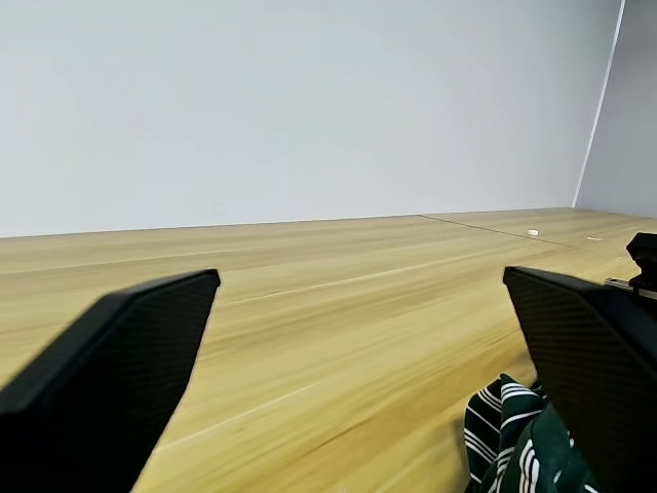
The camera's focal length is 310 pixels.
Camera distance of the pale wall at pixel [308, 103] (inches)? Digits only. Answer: 31.7
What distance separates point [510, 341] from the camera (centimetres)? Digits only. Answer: 37.5
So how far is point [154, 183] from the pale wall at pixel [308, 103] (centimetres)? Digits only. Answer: 42.3
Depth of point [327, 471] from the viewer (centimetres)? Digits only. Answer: 20.6
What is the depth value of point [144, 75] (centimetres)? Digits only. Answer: 60.9
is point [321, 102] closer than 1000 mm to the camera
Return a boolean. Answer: True
